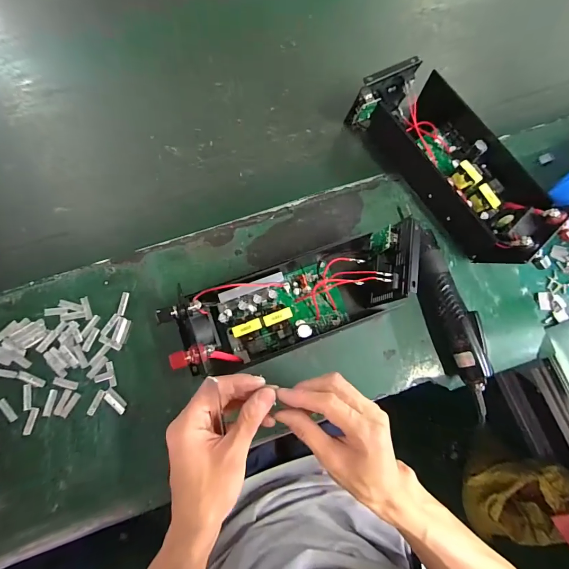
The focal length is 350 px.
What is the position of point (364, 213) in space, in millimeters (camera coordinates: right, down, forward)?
(114, -101, 493)

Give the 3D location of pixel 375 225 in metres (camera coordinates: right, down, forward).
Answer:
(0.128, -0.082, 0.486)

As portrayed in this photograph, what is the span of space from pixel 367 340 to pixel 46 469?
40.6 cm

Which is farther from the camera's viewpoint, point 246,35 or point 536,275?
point 246,35

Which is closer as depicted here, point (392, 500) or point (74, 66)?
point (392, 500)

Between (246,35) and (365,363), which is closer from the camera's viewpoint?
(365,363)

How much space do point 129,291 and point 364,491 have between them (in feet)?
1.159

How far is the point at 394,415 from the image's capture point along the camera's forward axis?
1172 mm

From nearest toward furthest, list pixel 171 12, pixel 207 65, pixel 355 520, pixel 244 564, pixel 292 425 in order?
pixel 292 425 → pixel 244 564 → pixel 355 520 → pixel 171 12 → pixel 207 65

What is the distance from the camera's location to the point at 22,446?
399 mm

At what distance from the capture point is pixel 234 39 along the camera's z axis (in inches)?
43.22

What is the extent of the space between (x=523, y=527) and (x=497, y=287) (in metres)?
0.829

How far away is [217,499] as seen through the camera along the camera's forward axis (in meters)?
0.270

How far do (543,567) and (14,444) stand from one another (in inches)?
46.01

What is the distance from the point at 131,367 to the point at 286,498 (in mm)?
266

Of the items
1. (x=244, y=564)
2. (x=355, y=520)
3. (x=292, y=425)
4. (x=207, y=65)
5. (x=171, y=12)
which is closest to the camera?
(x=292, y=425)

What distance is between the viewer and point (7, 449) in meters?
0.395

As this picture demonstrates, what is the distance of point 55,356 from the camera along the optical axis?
42.4 centimetres

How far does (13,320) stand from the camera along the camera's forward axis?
435 mm

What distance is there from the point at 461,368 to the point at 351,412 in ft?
0.664

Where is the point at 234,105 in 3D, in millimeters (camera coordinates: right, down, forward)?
(-175, -627, 1213)

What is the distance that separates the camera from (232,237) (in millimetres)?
475

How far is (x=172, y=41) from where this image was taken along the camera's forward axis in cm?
105.7
